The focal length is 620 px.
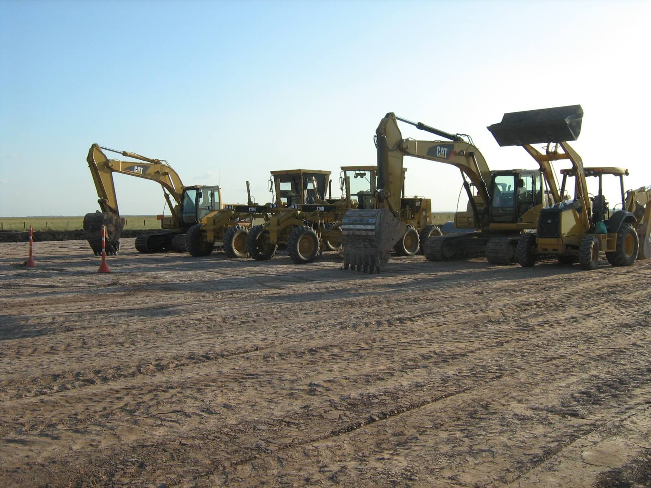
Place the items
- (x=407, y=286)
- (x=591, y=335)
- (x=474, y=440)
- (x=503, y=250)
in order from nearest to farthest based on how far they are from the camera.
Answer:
1. (x=474, y=440)
2. (x=591, y=335)
3. (x=407, y=286)
4. (x=503, y=250)

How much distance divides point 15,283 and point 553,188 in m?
12.9

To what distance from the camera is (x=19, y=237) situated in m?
34.4

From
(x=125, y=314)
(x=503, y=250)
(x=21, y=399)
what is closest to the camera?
(x=21, y=399)

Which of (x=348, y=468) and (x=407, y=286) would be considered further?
(x=407, y=286)

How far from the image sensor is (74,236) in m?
35.8

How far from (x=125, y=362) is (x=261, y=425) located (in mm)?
2210

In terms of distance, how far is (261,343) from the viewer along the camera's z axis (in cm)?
677

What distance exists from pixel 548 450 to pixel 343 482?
135 centimetres

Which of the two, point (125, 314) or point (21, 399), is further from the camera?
point (125, 314)

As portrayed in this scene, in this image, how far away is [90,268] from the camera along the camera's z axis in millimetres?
16328

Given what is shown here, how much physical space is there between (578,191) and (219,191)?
1342cm

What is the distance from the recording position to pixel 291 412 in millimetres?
4535

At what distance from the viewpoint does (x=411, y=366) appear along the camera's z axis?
229 inches

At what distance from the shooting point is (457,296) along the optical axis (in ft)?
33.6

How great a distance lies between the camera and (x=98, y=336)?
23.5ft

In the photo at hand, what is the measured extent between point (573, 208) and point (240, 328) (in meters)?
9.96

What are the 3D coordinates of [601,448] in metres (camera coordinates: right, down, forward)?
(1.73, 1.28, 3.90)

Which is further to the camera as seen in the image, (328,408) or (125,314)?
(125,314)

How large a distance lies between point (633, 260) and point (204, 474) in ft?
47.0

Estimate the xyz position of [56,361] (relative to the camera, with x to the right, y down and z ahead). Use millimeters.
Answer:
(-2596, 1136, 5996)

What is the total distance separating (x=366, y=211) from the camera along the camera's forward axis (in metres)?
14.1

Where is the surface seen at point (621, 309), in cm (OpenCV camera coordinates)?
(427, 95, 895)
